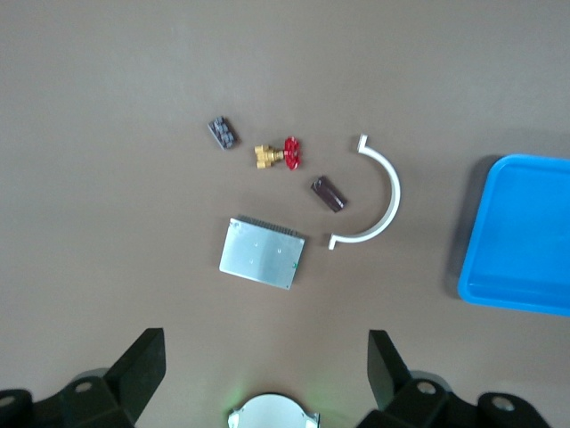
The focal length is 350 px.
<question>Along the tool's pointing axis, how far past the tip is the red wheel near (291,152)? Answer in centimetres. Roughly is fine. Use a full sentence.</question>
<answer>Moving straight along its axis, the tool tip reaches the level of the red wheel near (291,152) after 39 centimetres.</answer>
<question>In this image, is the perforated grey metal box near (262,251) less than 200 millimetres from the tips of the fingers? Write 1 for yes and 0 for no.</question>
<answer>0</answer>
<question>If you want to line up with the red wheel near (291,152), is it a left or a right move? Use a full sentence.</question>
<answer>The red wheel near (291,152) lies to the gripper's right.</answer>
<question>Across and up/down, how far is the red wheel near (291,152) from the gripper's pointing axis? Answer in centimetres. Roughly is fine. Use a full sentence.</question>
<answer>Aligning the claw with the red wheel near (291,152) in the gripper's frame takes 2 centimetres to the right and 13 centimetres up.</answer>
